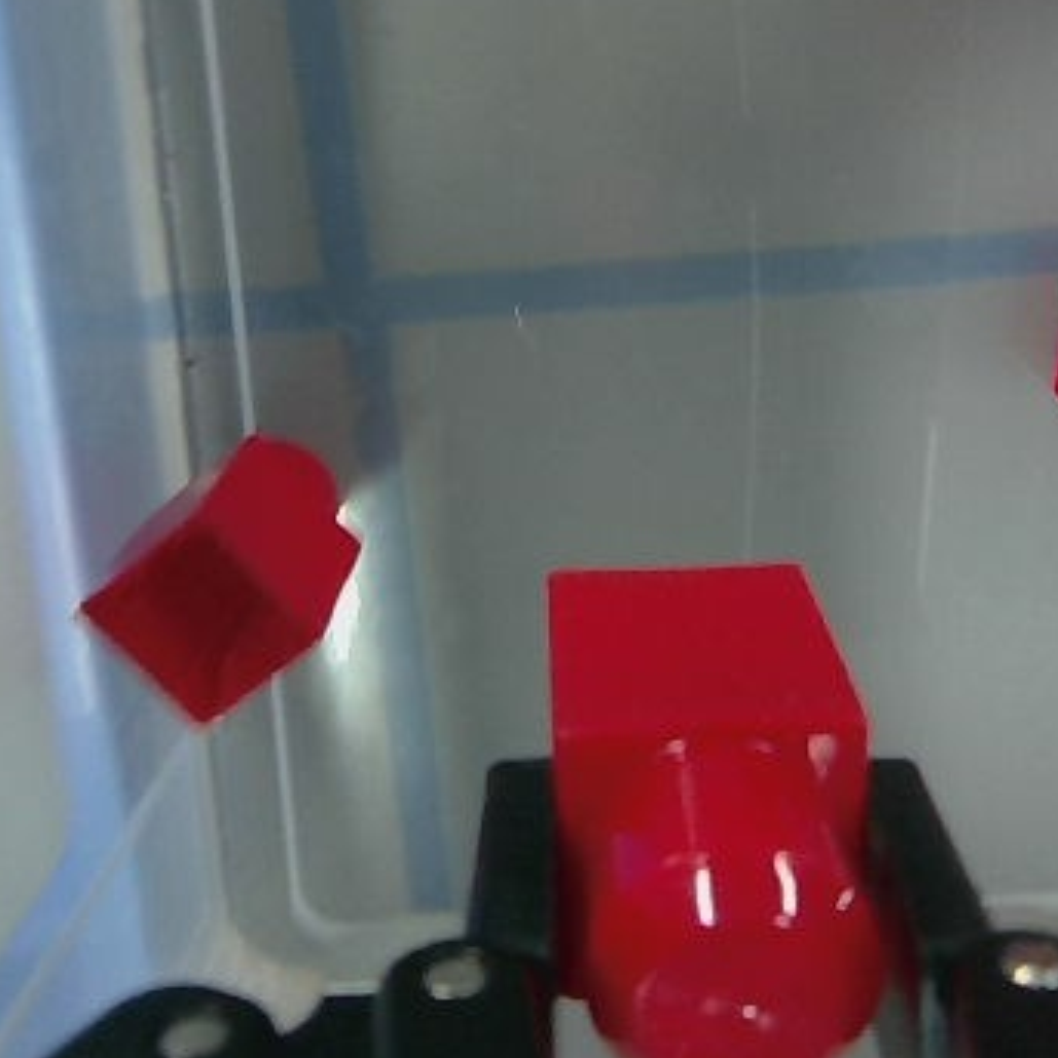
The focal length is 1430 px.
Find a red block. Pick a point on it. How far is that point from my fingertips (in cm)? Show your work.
Where the fingertips would meet: pixel (702, 845), depth ≈ 16.0 cm
Red block: pixel (223, 590), depth ≈ 25.2 cm
Ahead = object depth - fingertip depth = 25.2 - 16.0 = 9.2 cm
Right of the fingertips ≈ -7.7 cm
Down from the fingertips ≈ -1.2 cm
Total distance = √(ahead² + right² + down²) = √(9.2² + (-7.7)² + (-1.2)²) = 12.1 cm
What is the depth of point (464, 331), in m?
0.29
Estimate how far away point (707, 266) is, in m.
0.29
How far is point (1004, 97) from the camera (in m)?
0.28
